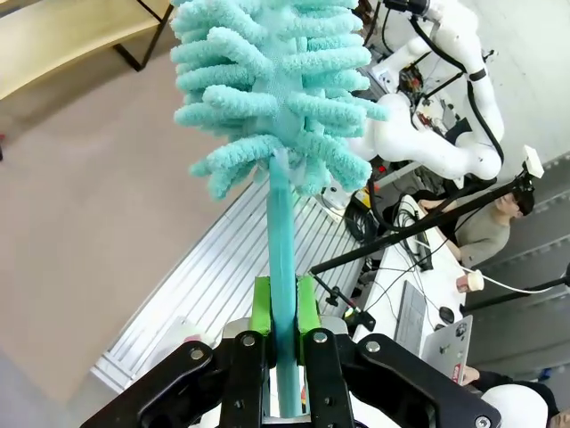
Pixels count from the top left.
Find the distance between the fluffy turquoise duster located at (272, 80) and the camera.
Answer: 10.9 centimeters
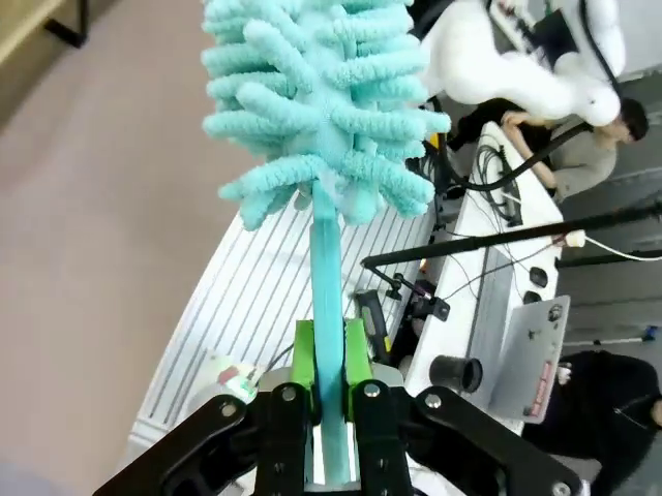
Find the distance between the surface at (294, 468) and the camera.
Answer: 7.9 centimeters
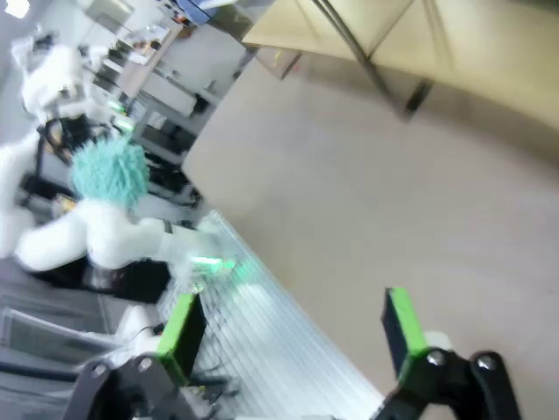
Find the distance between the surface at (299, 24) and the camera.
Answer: 56.7 centimeters
